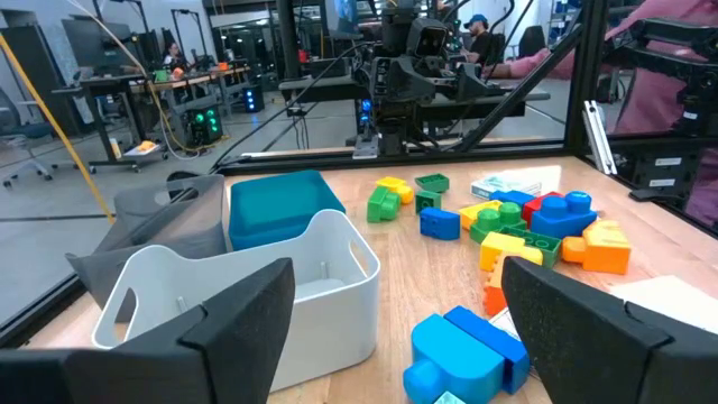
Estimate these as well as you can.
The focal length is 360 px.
Estimate depth: pixel x=95, y=145. Reply in plain English.
About 3.634 m from the camera.
Estimate depth: pixel x=229, y=267. Reply in plain English.
About 0.365 m from the camera.
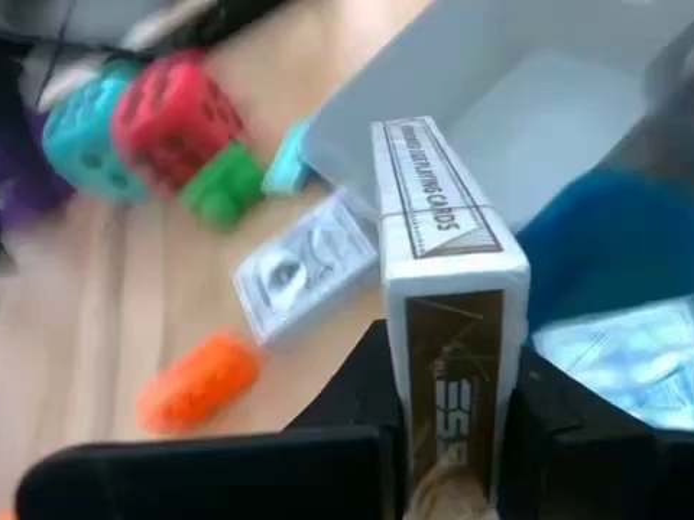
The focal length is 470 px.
Estimate depth: pixel x=451, y=445. Reply in plain English.
About 0.072 m from the camera.
Estimate depth: pixel x=519, y=484. Reply in plain English.
About 0.067 m from the camera.
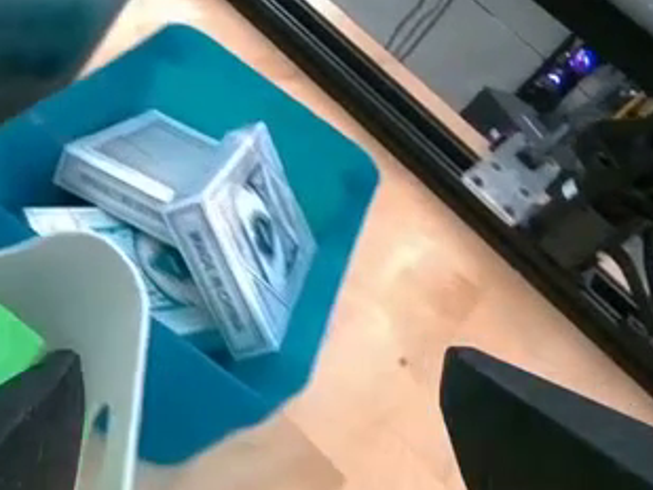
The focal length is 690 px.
Estimate depth: pixel x=472, y=167. Reply in plain English.
About 0.573 m from the camera.
Estimate depth: pixel x=210, y=83. Reply in plain English.
About 0.339 m from the camera.
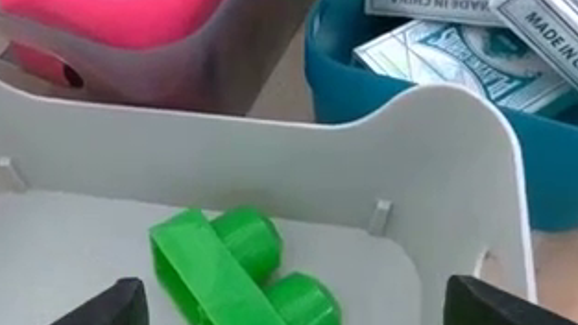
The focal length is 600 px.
Estimate depth: pixel x=13, y=266. Reply in plain English.
About 0.220 m from the camera.
Estimate depth: pixel x=429, y=141. Reply in plain English.
About 0.186 m from the camera.
